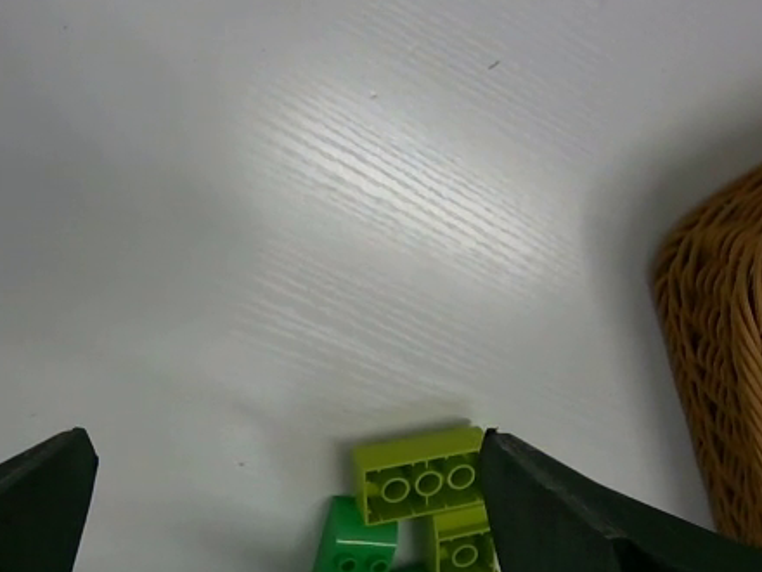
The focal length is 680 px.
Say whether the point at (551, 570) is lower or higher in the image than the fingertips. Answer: lower
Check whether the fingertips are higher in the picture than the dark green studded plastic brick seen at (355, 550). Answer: yes
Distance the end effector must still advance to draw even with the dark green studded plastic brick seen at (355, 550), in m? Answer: roughly 0.056 m
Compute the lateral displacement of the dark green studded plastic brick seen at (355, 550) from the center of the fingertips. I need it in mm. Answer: 27 mm to the right
